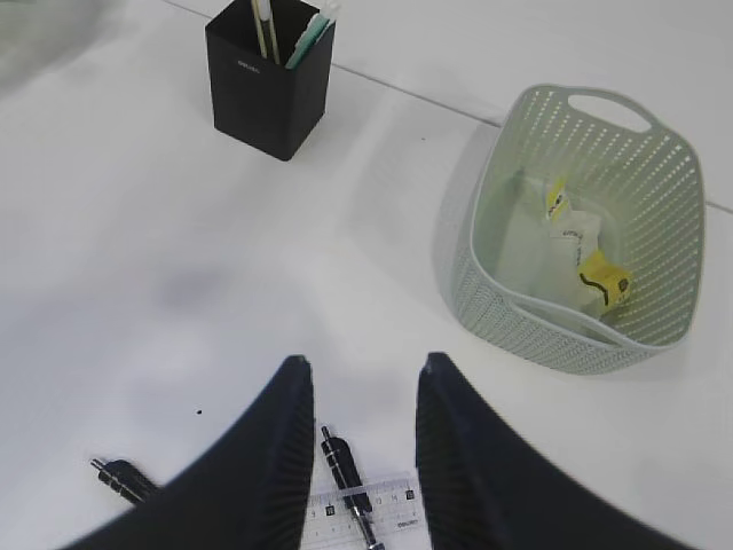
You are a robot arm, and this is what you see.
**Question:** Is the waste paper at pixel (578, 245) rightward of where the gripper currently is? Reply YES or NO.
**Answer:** YES

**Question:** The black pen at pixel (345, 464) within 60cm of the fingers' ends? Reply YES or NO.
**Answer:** YES

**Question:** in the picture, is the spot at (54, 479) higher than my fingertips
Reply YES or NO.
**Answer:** NO

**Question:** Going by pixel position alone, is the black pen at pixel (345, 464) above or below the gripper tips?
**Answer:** below

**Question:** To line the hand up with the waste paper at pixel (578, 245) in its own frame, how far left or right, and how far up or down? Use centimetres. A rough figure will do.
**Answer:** right by 19cm, then down by 12cm

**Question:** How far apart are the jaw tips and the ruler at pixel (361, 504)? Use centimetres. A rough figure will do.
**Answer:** 25cm

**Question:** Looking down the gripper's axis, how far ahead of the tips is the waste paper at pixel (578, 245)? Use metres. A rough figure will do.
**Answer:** 0.32m

